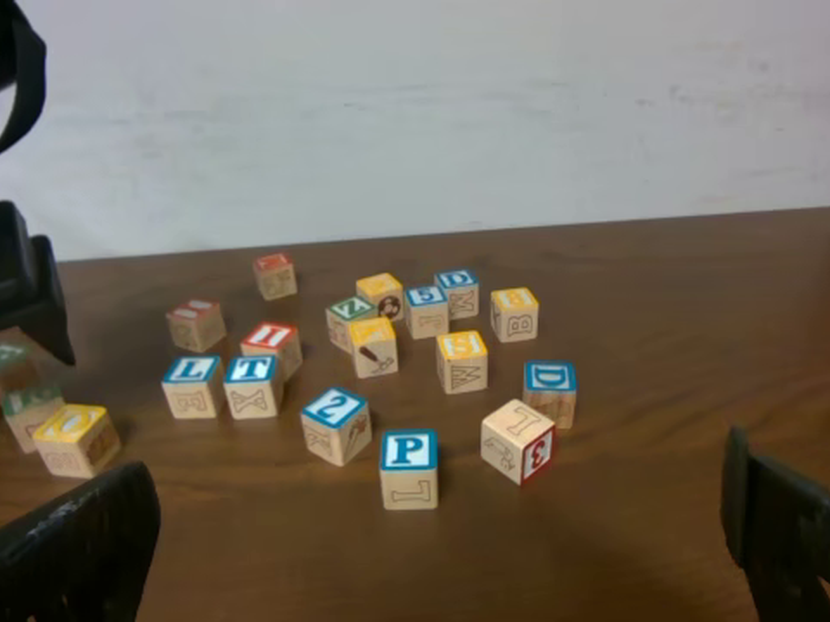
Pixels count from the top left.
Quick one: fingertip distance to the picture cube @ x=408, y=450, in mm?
209 millimeters
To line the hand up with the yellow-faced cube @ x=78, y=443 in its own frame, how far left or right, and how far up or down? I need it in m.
left 0.202 meters and down 0.128 meters
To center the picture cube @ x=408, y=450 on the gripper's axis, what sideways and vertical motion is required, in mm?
left 15 millimeters and down 122 millimeters
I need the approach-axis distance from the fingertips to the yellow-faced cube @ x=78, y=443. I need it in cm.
18.0 centimeters
